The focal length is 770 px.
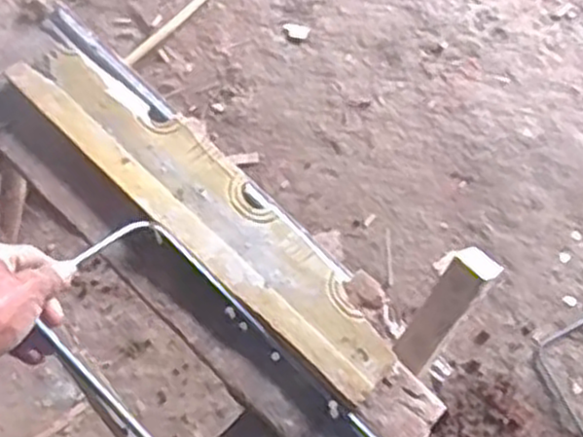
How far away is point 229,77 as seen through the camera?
5.371ft

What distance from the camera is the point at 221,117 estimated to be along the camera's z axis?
1.59 meters

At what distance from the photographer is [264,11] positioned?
1.68 meters

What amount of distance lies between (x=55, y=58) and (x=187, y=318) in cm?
29.4

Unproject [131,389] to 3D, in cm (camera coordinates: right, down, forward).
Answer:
(-29.9, 32.0, 145.4)

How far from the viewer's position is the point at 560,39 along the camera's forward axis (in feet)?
5.45

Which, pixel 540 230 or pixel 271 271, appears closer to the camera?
pixel 271 271

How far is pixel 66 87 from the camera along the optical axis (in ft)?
2.41

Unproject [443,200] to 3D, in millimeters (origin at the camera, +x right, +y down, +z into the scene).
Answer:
(303, -35, 1545)

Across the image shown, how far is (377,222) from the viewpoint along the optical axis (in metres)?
1.53

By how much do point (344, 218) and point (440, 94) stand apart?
1.119 feet

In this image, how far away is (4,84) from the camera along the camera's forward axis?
2.468ft

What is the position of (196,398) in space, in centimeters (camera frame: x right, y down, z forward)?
(-17.8, 33.4, 144.6)

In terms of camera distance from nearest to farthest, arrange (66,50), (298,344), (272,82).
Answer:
(298,344) < (66,50) < (272,82)

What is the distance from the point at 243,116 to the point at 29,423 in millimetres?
722

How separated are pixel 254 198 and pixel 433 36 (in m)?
1.05

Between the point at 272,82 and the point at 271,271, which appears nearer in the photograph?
the point at 271,271

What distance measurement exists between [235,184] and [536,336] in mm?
953

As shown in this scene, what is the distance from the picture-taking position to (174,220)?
687 millimetres

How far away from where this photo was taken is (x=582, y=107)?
1.63 meters

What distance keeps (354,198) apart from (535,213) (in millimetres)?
358

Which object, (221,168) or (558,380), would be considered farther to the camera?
(558,380)

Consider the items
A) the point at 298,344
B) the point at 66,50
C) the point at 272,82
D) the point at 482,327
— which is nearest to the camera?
the point at 298,344
